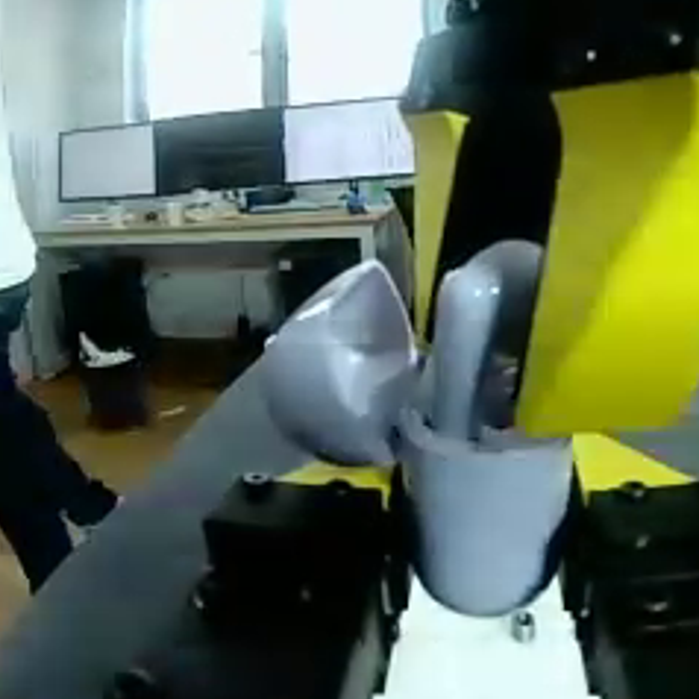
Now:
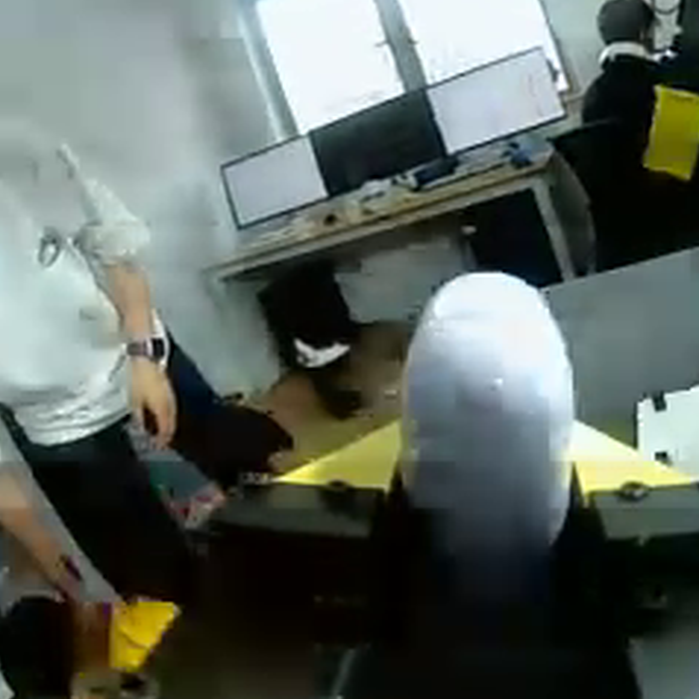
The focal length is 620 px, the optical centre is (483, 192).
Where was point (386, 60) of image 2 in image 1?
[255, 69]
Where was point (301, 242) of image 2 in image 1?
[117, 232]
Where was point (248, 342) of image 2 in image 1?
[41, 323]
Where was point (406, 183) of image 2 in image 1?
[236, 201]
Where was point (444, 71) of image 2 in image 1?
[307, 97]
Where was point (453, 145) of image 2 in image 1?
[293, 174]
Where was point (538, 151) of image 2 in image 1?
[377, 202]
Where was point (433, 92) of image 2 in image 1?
[289, 114]
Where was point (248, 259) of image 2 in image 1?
[63, 235]
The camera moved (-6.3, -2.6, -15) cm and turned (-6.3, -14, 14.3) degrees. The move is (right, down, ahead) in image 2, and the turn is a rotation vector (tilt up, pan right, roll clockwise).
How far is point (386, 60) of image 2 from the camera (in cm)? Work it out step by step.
Same point in image 1: (255, 69)
Lens distortion: too large to triangulate
Depth by eye ≈ 324.2 cm
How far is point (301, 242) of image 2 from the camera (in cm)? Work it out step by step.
Same point in image 1: (117, 232)
Lens distortion: too large to triangulate
Depth by eye ≈ 258.8 cm
